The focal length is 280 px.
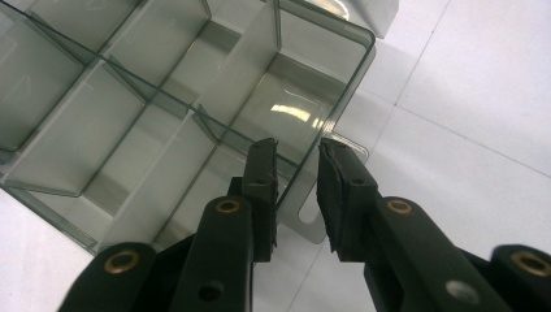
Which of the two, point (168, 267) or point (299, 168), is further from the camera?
point (299, 168)

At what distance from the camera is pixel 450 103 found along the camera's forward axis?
15.0cm

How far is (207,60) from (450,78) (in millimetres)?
136

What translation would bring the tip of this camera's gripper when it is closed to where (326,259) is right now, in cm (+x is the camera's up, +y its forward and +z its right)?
(-4.3, 2.1, 1.6)

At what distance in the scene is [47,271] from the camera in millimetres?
140

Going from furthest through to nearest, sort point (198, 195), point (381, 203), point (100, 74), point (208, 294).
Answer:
1. point (198, 195)
2. point (100, 74)
3. point (381, 203)
4. point (208, 294)

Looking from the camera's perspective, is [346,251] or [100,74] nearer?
[346,251]

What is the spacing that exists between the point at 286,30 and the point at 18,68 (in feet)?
0.442

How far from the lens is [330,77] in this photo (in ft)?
0.512

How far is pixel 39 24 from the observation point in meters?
0.130

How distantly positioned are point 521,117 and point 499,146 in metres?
0.021

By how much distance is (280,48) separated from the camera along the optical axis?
0.159 m

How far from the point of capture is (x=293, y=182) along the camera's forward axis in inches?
3.39

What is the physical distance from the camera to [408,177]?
14.1 cm

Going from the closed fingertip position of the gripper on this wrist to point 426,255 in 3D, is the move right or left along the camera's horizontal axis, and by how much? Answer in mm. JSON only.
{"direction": "right", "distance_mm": 21}

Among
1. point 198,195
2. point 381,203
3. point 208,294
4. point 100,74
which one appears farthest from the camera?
point 198,195

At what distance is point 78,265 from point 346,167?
142 mm

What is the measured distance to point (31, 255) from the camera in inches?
5.62

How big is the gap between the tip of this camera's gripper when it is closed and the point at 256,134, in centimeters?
4.6

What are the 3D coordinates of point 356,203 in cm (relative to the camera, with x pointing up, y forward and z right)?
(-1.3, 7.4, 2.1)

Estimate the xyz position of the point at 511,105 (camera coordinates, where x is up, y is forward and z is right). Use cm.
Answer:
(2.6, 14.8, 12.5)

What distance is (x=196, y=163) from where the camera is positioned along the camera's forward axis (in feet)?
0.460

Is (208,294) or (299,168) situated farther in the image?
(299,168)

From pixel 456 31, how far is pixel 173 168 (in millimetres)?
171

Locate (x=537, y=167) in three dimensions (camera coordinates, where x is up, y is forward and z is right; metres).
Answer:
(-0.006, 0.139, 0.130)

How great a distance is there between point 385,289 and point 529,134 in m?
0.138

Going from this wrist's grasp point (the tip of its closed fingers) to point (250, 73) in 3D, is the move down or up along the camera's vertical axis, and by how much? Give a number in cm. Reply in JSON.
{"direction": "up", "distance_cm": 4.8}
